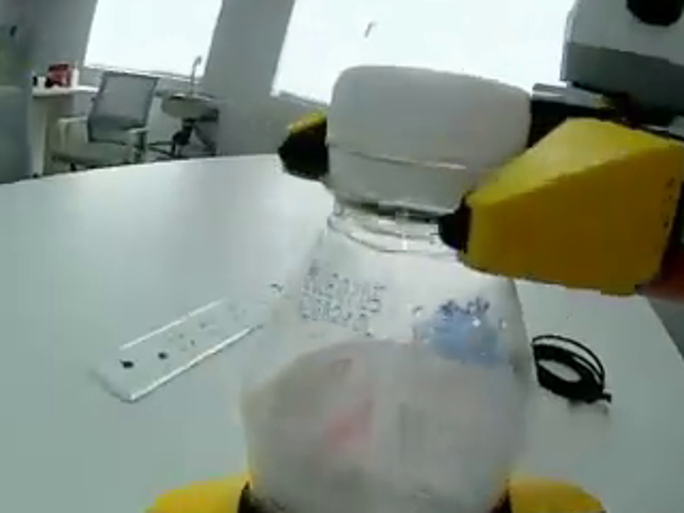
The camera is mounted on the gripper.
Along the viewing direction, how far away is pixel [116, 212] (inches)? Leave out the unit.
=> 25.2
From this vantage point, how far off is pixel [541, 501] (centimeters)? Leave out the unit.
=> 8.6
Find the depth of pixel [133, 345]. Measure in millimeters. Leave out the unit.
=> 357
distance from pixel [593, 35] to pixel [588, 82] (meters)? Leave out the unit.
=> 0.019
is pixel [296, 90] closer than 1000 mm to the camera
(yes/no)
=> no
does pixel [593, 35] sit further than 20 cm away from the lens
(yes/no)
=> no
